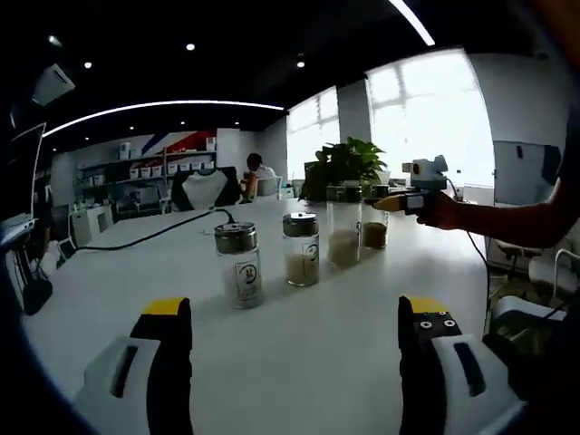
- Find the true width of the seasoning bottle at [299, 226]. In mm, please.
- Just about 41 mm.
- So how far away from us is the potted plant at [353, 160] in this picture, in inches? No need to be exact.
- About 35 in.
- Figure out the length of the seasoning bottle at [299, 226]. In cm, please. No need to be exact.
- 9 cm.
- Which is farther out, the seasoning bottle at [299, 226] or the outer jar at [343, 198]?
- The more distant is the outer jar.
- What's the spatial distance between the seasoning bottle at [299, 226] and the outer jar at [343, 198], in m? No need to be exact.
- Somewhere around 0.09 m.
